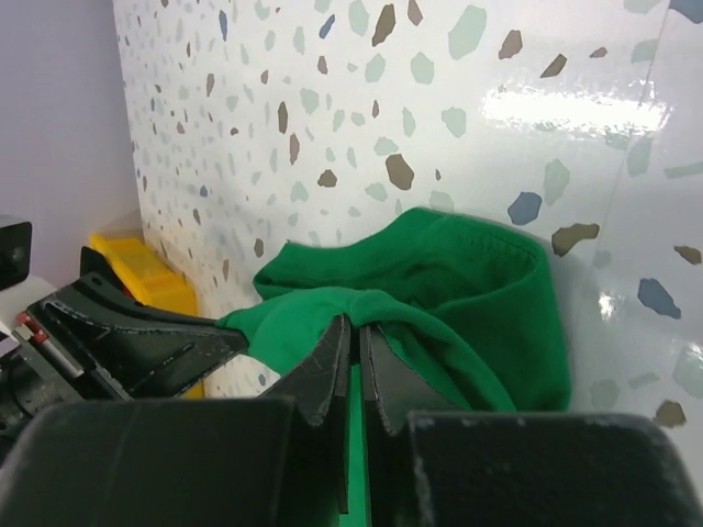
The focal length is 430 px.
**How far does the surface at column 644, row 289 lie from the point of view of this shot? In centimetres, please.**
14.8 centimetres

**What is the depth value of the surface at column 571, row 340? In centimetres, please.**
17.2 centimetres

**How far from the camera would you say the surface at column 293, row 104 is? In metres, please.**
0.277 metres

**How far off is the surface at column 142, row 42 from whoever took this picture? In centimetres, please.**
45.9 centimetres

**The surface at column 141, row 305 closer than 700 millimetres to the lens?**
Yes

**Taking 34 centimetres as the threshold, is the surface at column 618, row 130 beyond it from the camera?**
No

